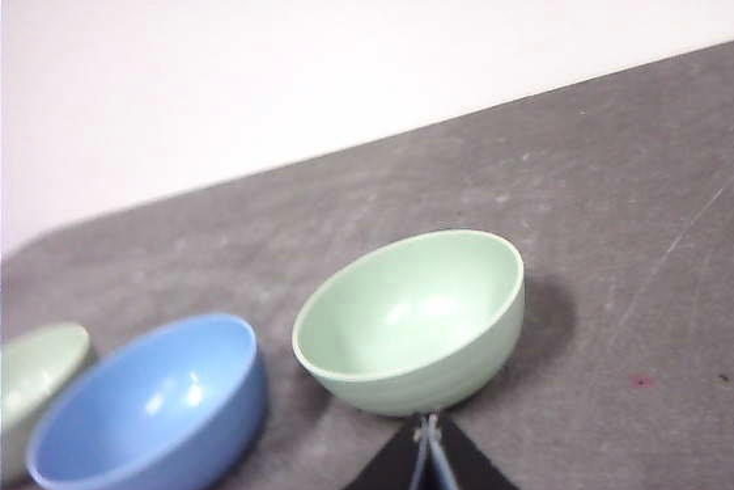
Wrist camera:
> Check whether the blue bowl at (152, 409) lies right of the TCP.
nope
> From where this photo was taken, how far away is the blue bowl at (152, 409)? Round it.
40 cm
